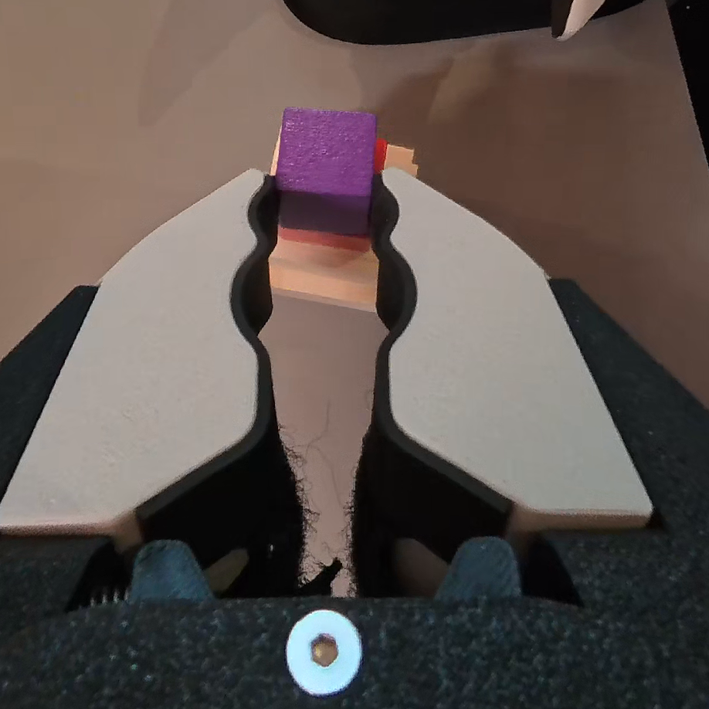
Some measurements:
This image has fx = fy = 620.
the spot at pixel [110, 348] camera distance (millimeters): 84
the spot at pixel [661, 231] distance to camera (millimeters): 260
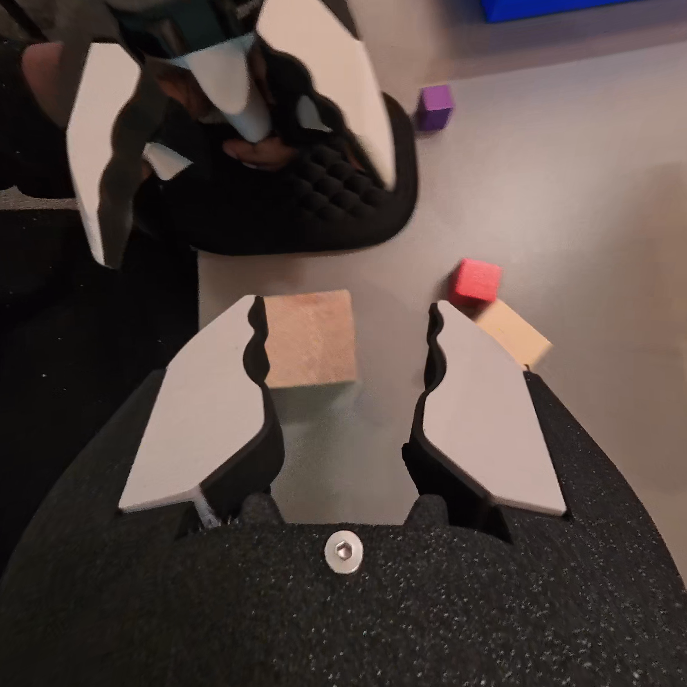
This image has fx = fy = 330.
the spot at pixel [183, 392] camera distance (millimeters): 83
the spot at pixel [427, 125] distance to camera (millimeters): 242
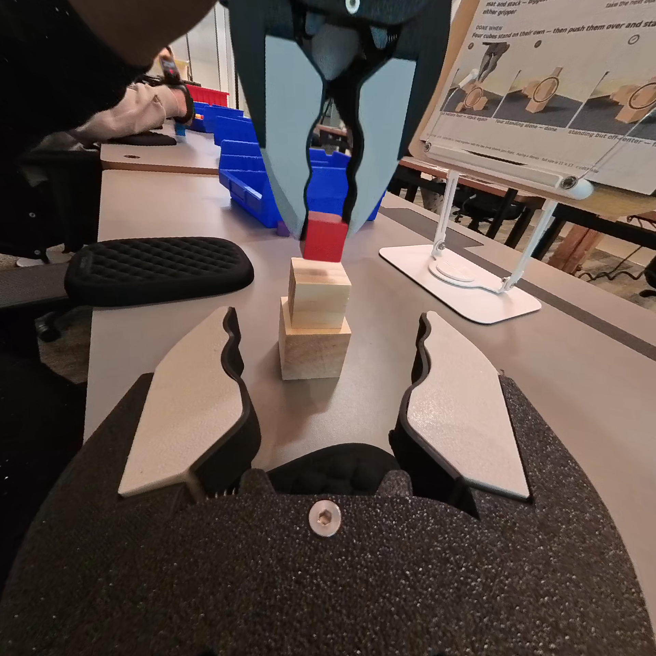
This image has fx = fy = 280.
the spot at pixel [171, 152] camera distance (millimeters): 804
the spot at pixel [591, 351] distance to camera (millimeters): 336
